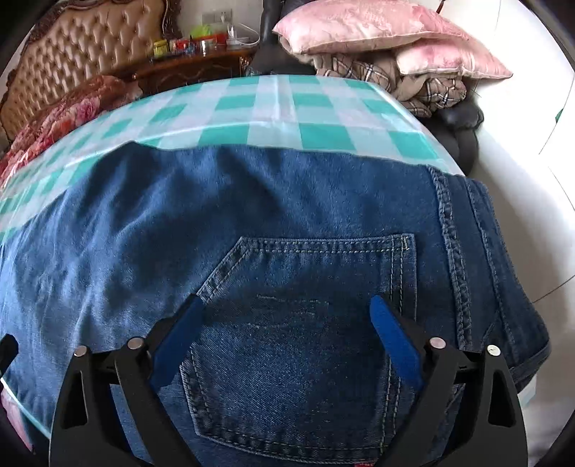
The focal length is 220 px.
> I want to know how far the spot at pixel (297,246) is from the camera. [m] Digits only.
0.131
> Looking at this photo, is the spot at pixel (127,324) or the spot at pixel (233,52) farther from where the picture was taken?
spot at pixel (233,52)
> whats closer to the camera the spot at pixel (450,124) or the spot at pixel (316,247)
spot at pixel (316,247)
> Depth to the spot at pixel (205,357), please. [m] Digits only.
0.097
> Along the viewing direction, how far away is the spot at pixel (391,289)? [m] Digits only.
0.115
